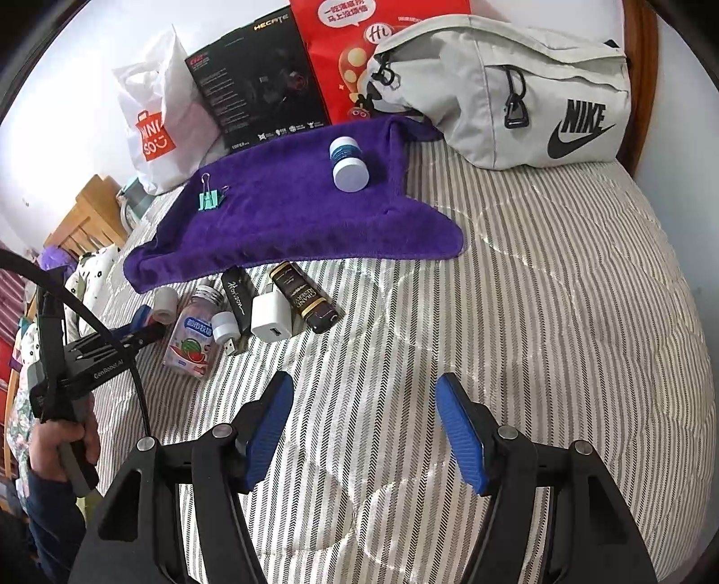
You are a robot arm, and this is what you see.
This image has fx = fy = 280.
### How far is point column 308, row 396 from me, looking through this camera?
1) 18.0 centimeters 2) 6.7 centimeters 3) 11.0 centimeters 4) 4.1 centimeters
1

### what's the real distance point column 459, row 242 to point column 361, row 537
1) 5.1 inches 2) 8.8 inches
2

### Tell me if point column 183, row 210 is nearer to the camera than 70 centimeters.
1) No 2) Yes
2

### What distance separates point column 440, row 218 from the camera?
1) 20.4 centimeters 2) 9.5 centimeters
1

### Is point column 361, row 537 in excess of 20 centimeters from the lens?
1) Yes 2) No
2

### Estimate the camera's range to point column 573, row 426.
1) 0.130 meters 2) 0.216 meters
1

